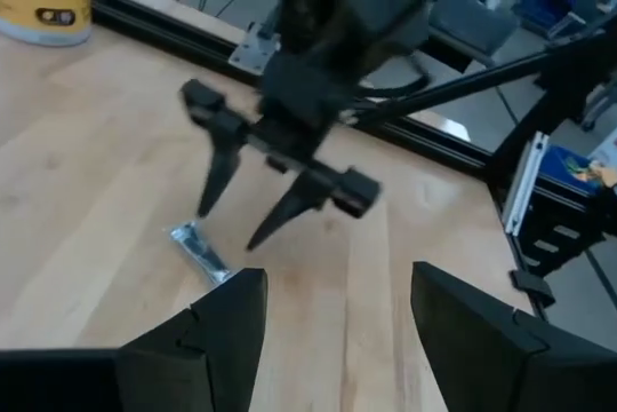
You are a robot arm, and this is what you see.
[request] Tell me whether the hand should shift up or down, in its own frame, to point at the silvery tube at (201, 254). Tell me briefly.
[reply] The gripper should go down.
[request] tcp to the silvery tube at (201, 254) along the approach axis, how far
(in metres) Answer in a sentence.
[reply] The approach depth from the fingertips to the silvery tube at (201, 254) is about 0.185 metres.
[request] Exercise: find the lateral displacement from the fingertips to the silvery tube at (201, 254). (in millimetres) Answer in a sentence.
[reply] The sideways correction needed to align the end effector with the silvery tube at (201, 254) is 97 millimetres to the left.
